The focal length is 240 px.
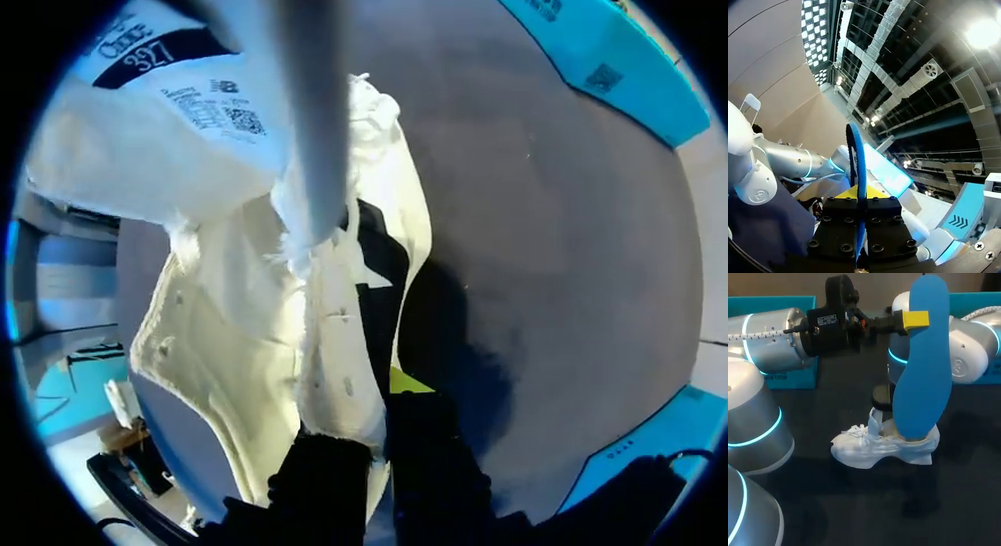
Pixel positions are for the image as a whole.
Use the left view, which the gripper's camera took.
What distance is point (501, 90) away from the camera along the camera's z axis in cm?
14.3

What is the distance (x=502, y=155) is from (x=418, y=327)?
0.461 feet

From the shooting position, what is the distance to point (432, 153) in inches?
5.93

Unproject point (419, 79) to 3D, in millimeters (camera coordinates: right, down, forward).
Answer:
(34, -175, 152)

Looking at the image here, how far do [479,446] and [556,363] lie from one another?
0.088 metres

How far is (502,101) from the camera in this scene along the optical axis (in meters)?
0.144

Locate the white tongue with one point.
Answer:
[336, 341]

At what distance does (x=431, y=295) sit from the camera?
150 millimetres

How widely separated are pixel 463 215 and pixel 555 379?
145 mm

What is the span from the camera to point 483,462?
142 millimetres

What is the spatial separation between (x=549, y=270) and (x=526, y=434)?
13.4cm

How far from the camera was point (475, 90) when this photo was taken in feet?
0.480

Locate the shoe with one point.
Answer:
[227,330]

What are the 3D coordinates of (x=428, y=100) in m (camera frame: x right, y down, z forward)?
(0.039, -0.145, 0.151)

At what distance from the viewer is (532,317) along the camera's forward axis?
0.463 ft

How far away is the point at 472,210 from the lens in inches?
5.80
